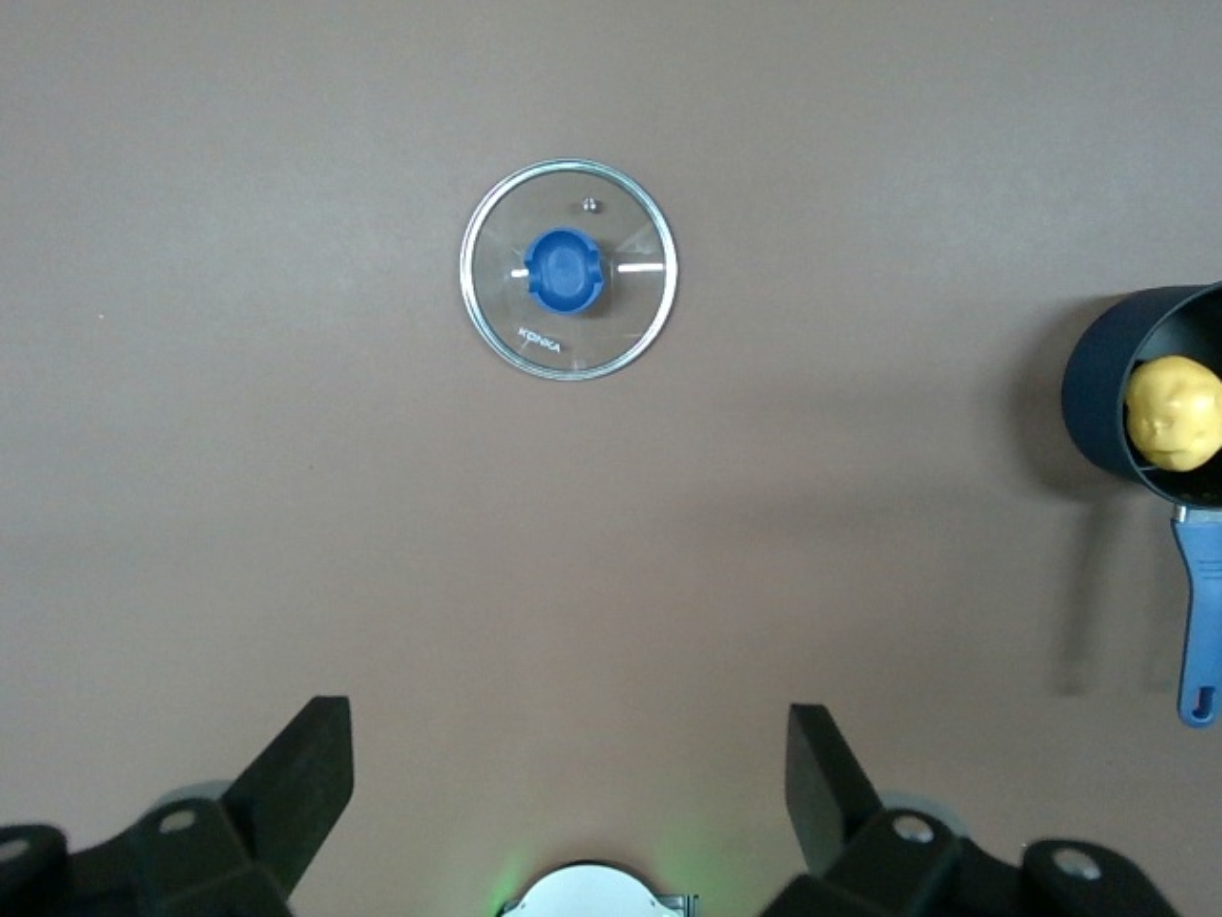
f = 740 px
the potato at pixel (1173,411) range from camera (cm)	53.9
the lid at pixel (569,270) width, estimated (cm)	17.4
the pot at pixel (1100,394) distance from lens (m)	0.555
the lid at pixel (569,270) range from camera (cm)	54.5
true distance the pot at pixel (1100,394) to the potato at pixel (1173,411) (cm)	4.8
